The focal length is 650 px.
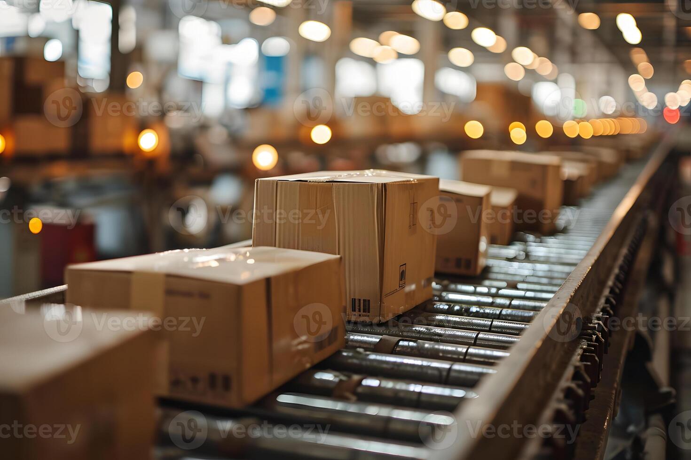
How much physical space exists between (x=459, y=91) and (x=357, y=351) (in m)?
31.8

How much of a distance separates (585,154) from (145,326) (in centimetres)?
885

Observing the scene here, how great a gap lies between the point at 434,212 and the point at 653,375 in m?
2.01

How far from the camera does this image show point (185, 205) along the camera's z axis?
27.2 ft

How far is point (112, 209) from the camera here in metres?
7.94

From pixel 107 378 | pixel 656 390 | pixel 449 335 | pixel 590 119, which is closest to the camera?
pixel 107 378

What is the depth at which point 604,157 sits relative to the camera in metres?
9.66

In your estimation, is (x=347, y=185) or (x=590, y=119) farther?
(x=590, y=119)

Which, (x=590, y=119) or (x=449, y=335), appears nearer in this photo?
(x=449, y=335)

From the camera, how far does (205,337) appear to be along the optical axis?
1626 mm

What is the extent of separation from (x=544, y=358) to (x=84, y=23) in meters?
15.8

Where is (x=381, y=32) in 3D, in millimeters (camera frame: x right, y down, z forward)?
(1019, -5613, 18406)

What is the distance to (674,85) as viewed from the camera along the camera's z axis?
1522 inches

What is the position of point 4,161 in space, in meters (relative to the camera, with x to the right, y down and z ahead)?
(-2.70, -0.54, 5.14)

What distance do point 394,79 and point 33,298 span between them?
27.3 m

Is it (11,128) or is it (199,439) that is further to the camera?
(11,128)

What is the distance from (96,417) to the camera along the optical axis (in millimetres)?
1116

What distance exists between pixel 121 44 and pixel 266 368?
7.16 m

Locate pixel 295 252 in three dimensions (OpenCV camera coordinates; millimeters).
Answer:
(-161, 74, 2111)

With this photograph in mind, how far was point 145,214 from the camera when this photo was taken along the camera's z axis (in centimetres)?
720

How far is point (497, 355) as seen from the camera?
6.76 feet

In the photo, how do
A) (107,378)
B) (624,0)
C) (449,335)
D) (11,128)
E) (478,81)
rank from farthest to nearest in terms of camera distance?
1. (478,81)
2. (624,0)
3. (11,128)
4. (449,335)
5. (107,378)

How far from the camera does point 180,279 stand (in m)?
1.66
